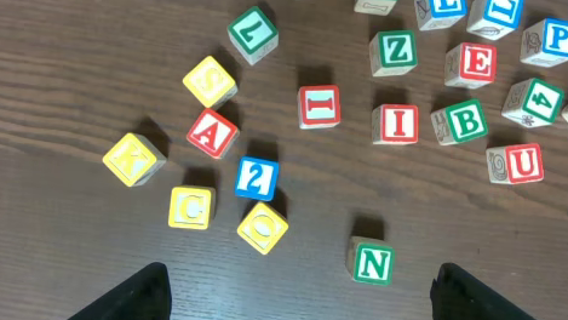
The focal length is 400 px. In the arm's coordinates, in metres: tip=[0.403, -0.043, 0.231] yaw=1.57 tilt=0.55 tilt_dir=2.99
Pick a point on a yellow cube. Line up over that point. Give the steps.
Yellow cube: at (262, 229)
Spot straight below the gripper: (272, 213)
Gap right in the picture ≈ -0.008 m
Gap up in the picture ≈ -0.013 m
Picture right, in the arm's axes = (cos(yaw), sin(yaw)) = (cos(1.57), sin(1.57)) = (0.001, 1.000)
Picture up, in the arm's axes = (-sin(yaw), cos(yaw)) = (-1.000, 0.001)
Move = gap right × picture right + gap up × picture up = -0.008 × (0.001, 1.000) + (-0.013) × (-1.000, 0.001) = (0.013, -0.008) m
Goal = tip + move = (0.403, -0.043) + (0.013, -0.008) = (0.416, -0.051) m
Length of the move = √(0.013² + (-0.008)²) = 0.015 m
Lined up before the move (within 0.02 m)? 0.015 < 0.02, so yes
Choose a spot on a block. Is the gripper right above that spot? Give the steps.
Block: at (132, 159)
Spot straight below the gripper: (272, 213)
Gap right in the picture ≈ -0.106 m
Gap up in the picture ≈ 0.040 m
Picture right, in the arm's axes = (cos(yaw), sin(yaw)) = (cos(1.57), sin(1.57)) = (0.001, 1.000)
Picture up, in the arm's axes = (-sin(yaw), cos(yaw)) = (-1.000, 0.001)
Move = gap right × picture right + gap up × picture up = -0.106 × (0.001, 1.000) + 0.040 × (-1.000, 0.001) = (-0.040, -0.106) m
Goal = tip + move = (0.403, -0.043) + (-0.040, -0.106) = (0.363, -0.149) m
Length of the move = √((-0.040)² + (-0.106)²) = 0.113 m
Lined up (within 0.02 m)? 0.113 ≥ 0.02, so no
